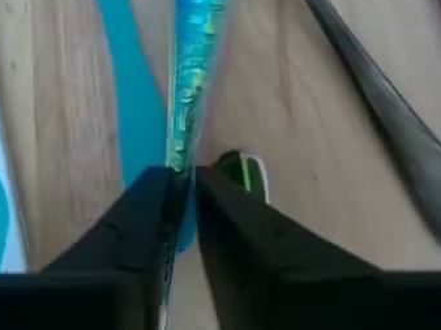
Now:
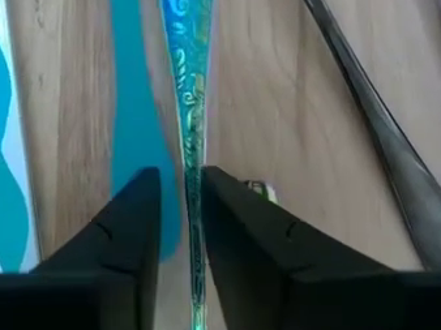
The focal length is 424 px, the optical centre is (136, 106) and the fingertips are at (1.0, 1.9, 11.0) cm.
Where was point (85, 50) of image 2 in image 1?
[56, 32]
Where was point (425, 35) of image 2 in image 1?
out of view
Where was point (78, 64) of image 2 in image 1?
[50, 47]
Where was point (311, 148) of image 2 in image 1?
[298, 112]
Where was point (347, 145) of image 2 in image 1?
[336, 106]
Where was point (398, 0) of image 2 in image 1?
out of view
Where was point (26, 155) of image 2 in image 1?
[3, 143]
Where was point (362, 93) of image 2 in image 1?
[347, 52]
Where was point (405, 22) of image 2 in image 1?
out of view
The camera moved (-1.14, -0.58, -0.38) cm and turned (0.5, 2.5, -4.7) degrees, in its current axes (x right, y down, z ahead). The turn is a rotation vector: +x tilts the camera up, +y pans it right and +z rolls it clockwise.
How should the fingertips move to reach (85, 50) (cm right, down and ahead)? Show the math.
In image 1: (56, 32)
Lens distortion: small
With the camera's turn undone = (56, 32) rotated by (-0.5, -2.5, 4.7) degrees = (43, 28)
Shift in x = 43 − 85 = -42 px
Pixels from centre = 43 − 136 = -93 px
Depth = (focal length × move right − pixels from centre × move ahead) / shift = (424 × (-1.14) − (-93) × (-0.38)) / (-42) = (-483.36 − 35.34) / (-42) = -518.7 / (-42) = 12.4 cm
Right of the camera = (x − centre x) × depth / focal length = (85 − 136) × 12.4 / 424 = -1.5 cm
Down from the camera = (y − centre y) × depth / focal length = (50 − 106) × 12.4 / 424 = -1.6 cm
From the fingertips = (right, down, depth) − fingertips = (-1.5, -1.6, 12.4) − (1.0, 1.9, 11.0) = (-2.5, -3.5, 1.4) cm
Between the fingers? no
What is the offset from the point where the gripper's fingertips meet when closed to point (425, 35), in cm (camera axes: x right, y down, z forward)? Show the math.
In image 1: out of view, so can't triangulate
Depth ≈ 12.5 cm
Right of the camera = (x − centre x) × depth / focal length = (425 − 136) × 12.5 / 424 = 8.5 cm
Down from the camera = (y − centre y) × depth / focal length = (35 − 106) × 12.5 / 424 = -2.1 cm
From the fingertips = (right, down, depth) − fingertips = (8.5, -2.1, 12.5) − (1.0, 1.9, 11.0) = (7.5, -4.0, 1.5) cm
Between the fingers? no
